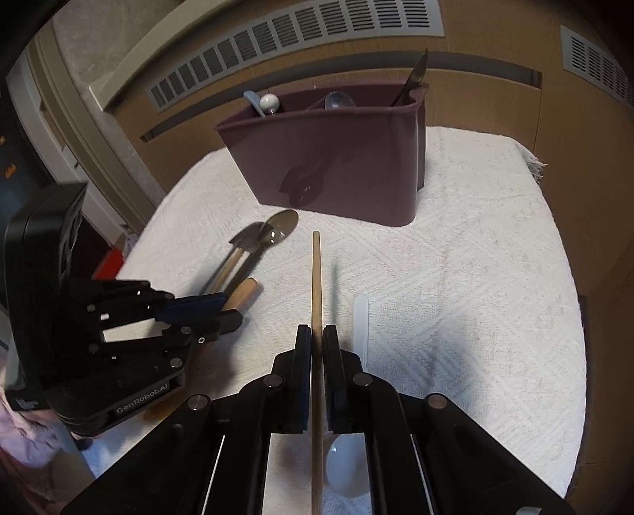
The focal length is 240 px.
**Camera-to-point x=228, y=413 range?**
6.6 cm.

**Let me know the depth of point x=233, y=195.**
29.8 cm.

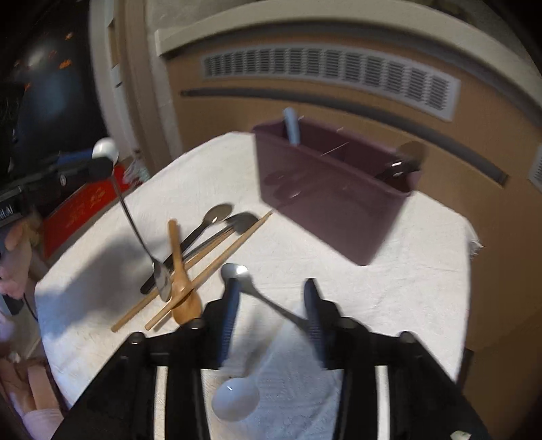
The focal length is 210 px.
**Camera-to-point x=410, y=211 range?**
27.3 cm.

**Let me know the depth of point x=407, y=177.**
15.9 cm.

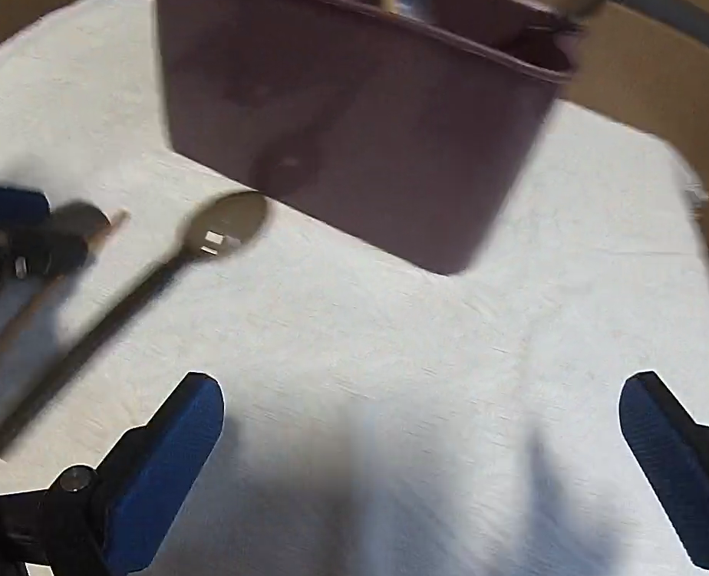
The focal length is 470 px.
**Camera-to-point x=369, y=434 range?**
15.9 cm.

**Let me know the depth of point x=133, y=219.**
20.1 cm.

